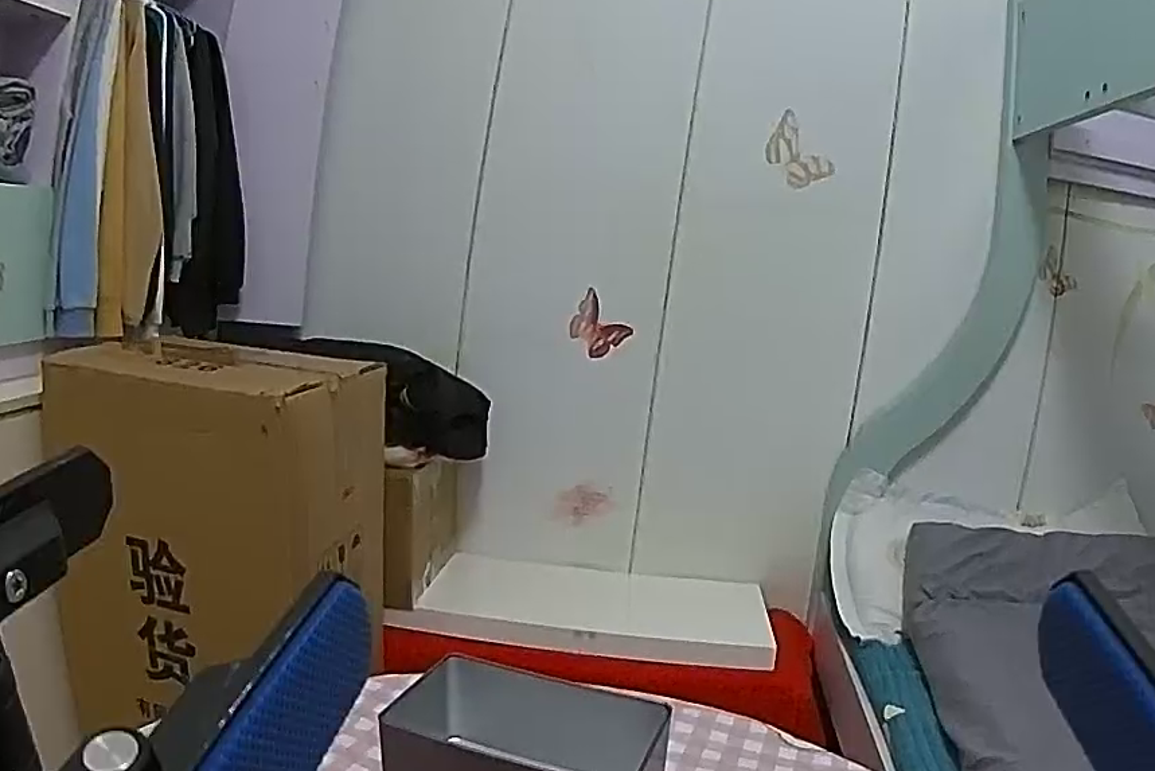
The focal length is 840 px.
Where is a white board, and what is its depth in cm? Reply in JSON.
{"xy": [798, 89], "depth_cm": 155.1}
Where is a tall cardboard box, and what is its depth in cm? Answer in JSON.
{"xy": [237, 495], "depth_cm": 88.2}
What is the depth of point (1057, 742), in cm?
85.8
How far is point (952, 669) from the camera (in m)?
1.073
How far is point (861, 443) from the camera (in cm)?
159.0
